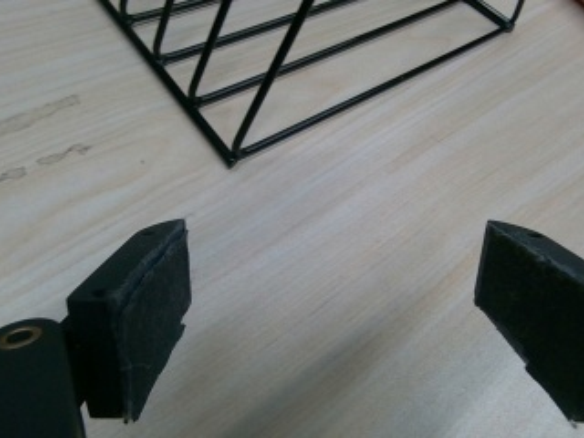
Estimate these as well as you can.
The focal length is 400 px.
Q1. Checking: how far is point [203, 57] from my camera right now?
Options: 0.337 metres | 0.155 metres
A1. 0.155 metres

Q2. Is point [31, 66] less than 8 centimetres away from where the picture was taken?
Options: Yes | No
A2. No

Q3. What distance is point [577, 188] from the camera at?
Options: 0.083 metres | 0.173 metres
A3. 0.173 metres

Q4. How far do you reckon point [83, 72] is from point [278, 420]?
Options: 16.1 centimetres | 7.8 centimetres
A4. 16.1 centimetres

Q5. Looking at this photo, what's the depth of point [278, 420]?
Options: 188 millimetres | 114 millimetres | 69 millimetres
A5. 114 millimetres

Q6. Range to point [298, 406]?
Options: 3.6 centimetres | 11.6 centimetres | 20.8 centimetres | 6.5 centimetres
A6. 11.6 centimetres

